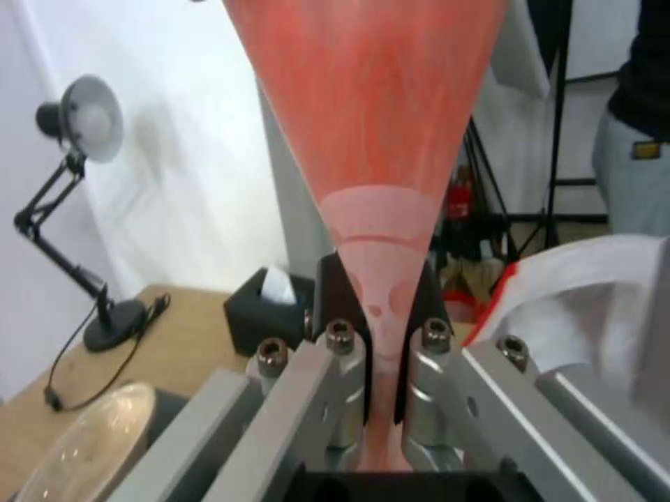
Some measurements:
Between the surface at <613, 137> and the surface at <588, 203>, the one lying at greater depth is the surface at <588, 203>.
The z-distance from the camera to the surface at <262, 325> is 63 cm.
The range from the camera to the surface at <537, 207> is 255 cm.
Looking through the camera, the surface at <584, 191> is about 233 cm away.
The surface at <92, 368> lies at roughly 76 cm from the camera.
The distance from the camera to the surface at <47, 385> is 74 cm.
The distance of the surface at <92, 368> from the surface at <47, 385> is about 9 cm.
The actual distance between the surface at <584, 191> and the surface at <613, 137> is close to 180 cm.
